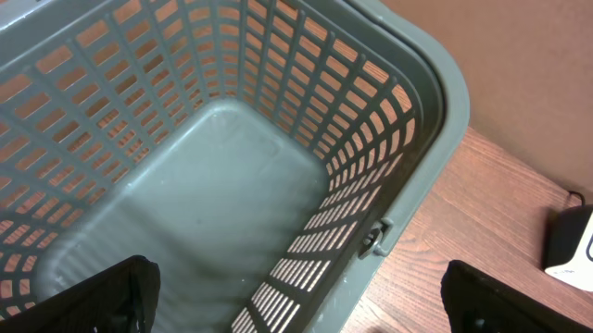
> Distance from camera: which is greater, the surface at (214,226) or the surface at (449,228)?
the surface at (449,228)
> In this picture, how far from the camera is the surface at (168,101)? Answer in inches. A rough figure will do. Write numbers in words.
sixteen inches
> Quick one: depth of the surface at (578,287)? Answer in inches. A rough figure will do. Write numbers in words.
nineteen inches
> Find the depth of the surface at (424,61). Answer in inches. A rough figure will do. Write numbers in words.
nine inches
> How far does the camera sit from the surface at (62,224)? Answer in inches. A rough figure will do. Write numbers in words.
fourteen inches
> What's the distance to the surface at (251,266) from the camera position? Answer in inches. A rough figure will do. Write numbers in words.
sixteen inches
